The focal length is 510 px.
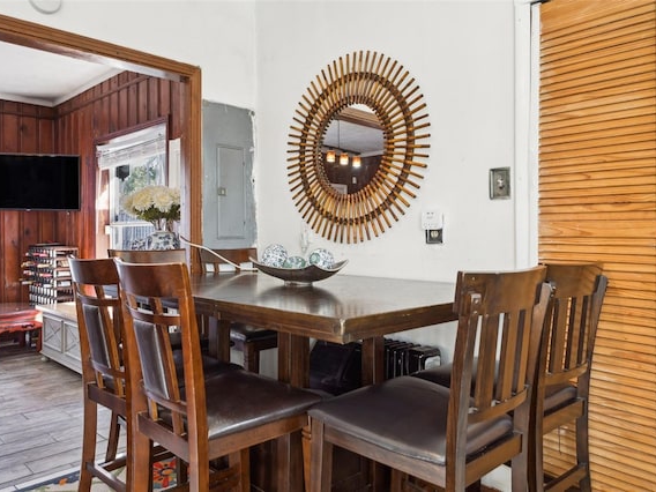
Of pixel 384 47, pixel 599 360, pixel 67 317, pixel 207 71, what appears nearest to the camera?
pixel 599 360

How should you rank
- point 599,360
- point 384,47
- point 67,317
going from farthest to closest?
point 67,317 → point 384,47 → point 599,360

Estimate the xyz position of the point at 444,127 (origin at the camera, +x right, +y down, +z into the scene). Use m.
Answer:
(0.55, -0.56, 2.42)

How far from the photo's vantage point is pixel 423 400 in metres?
1.44

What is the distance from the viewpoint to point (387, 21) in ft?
8.70

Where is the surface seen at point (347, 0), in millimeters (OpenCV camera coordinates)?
(105, -1366, 2846)

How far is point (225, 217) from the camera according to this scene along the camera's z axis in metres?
3.26

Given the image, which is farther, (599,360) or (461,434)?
(599,360)

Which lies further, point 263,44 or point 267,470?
point 263,44

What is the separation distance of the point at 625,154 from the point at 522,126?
0.41 m

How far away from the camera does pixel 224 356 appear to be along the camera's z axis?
227cm

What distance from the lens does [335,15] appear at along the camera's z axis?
2.93 metres

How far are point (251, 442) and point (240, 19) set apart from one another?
287cm

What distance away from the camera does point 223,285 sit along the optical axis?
6.75 feet

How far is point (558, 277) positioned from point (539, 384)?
311mm

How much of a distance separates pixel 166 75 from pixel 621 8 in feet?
7.75

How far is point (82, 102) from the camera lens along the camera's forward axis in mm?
5443

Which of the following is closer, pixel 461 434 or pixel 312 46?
pixel 461 434

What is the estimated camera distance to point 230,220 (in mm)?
3281

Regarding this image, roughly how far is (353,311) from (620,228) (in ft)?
3.88

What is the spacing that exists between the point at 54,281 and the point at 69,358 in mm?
1229

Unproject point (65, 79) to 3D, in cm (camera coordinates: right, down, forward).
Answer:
(-268, -170, 516)

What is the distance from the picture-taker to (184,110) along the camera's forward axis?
3.14 meters
